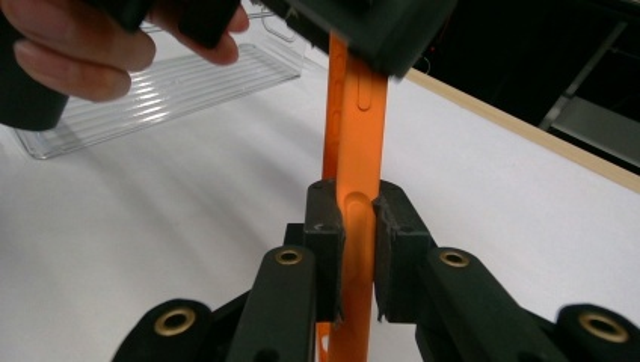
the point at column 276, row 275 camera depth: 6.1 cm
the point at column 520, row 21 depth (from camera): 112.6 cm
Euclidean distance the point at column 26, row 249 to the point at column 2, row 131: 11.5 cm
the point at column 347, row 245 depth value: 8.3 cm
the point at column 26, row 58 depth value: 10.7 cm
